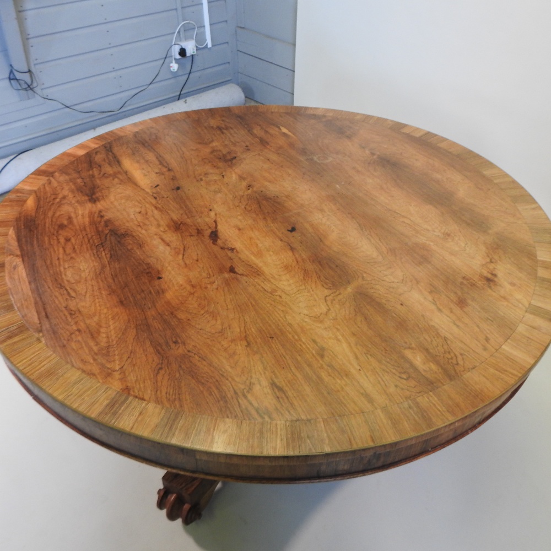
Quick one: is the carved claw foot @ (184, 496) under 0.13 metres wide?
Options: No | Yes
No
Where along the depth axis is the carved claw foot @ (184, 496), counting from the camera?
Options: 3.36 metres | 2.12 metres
2.12 metres
